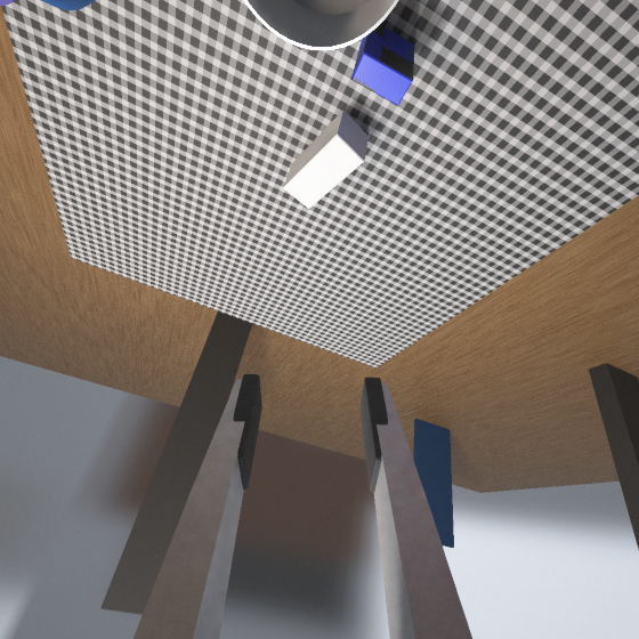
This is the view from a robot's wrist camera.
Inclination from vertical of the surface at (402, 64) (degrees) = 0
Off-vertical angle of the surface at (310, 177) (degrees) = 90
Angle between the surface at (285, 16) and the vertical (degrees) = 3
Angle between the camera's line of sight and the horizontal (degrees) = 33
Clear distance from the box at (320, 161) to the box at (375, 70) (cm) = 4.5
